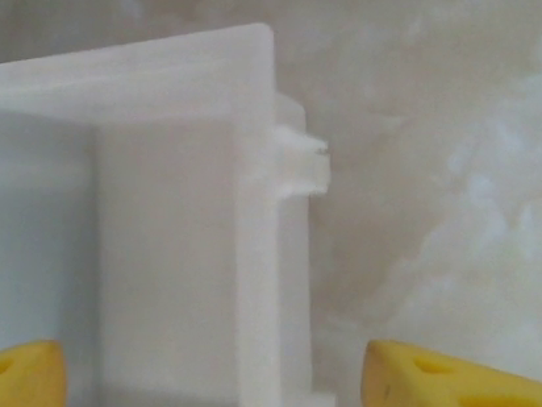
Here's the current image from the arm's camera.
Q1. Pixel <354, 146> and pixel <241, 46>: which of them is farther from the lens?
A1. Pixel <354, 146>

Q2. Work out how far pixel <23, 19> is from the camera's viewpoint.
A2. 9.8 in

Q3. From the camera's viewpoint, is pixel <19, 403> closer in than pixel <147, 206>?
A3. Yes

